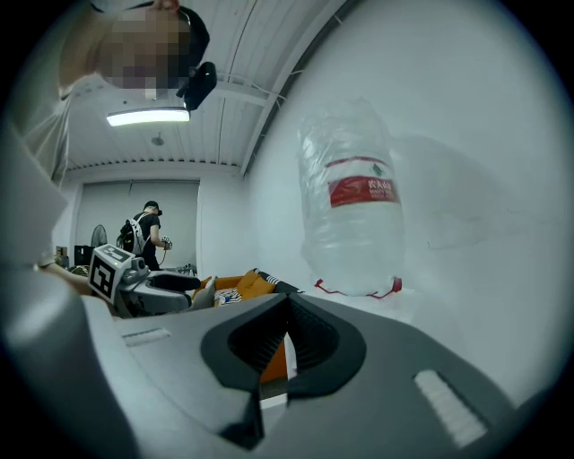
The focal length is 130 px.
Q: Are the camera and the bottle less than 40cm apart? Yes or no? Not visible? Then just say NOT_FOUND.
A: Yes
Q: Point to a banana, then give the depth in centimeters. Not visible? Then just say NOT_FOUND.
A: NOT_FOUND
